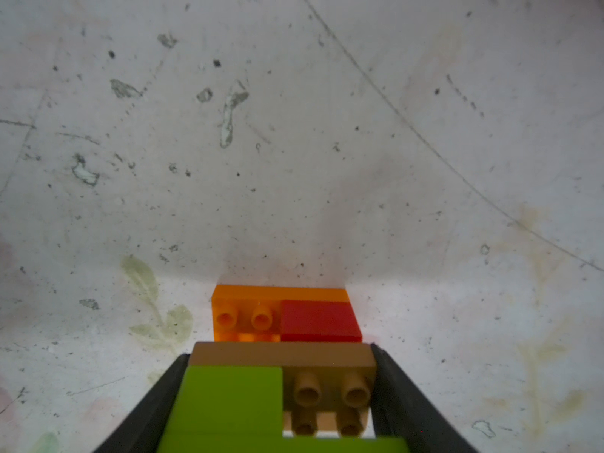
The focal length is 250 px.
Operator: What distance is the spot at [249, 282] from the camera at?
Robot: 12.2 centimeters
Operator: So how far away from us is the long brown brick at [327, 376] in this picture?
Robot: 8.7 centimeters
Operator: What is the depth value of the spot at [388, 184]?
Robot: 11.1 centimeters
